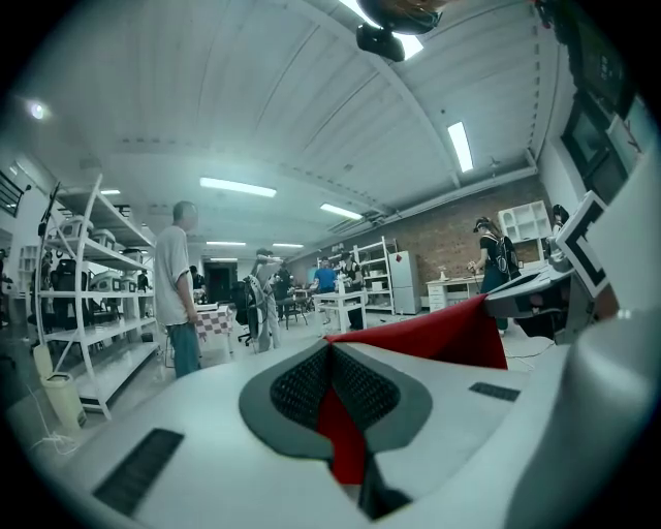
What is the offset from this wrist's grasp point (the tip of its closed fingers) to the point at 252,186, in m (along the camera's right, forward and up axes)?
(-1.195, 2.039, 1.244)

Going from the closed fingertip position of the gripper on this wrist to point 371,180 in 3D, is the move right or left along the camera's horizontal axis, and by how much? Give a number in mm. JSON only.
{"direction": "right", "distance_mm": 863}

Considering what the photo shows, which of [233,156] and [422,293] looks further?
[422,293]

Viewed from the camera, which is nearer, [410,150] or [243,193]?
[410,150]

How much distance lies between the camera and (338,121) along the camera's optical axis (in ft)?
5.18

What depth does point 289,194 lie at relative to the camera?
10.328 feet

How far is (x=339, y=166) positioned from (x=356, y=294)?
7.330 feet

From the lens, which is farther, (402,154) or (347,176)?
(347,176)

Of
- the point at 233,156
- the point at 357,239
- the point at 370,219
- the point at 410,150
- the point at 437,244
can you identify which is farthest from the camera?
the point at 357,239

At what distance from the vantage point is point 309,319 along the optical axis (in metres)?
4.22

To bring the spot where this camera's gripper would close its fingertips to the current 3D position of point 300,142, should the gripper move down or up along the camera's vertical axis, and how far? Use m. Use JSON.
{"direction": "up", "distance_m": 1.751}

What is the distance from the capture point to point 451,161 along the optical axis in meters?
2.04

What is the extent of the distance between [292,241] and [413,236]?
401.2 centimetres

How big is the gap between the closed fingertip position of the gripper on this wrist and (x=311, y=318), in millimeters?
4546

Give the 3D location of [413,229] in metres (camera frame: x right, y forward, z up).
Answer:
(2.267, 3.840, 0.887)

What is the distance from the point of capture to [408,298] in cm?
344.8

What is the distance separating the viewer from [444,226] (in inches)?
127.50

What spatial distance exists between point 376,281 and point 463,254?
2364 mm

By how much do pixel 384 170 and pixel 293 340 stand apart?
11.979 feet

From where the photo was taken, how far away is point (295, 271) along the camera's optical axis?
6299 mm

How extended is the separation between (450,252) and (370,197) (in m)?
2.37

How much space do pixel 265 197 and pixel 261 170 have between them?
3.701ft

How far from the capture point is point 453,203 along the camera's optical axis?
302.5 centimetres

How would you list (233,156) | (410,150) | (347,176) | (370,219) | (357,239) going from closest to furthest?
(233,156) < (410,150) < (347,176) < (370,219) < (357,239)

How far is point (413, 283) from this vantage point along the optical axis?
11.364 feet

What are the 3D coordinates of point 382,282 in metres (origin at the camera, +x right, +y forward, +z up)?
(1.453, 4.081, -0.533)

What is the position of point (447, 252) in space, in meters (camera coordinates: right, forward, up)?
(2.843, 3.214, 0.247)
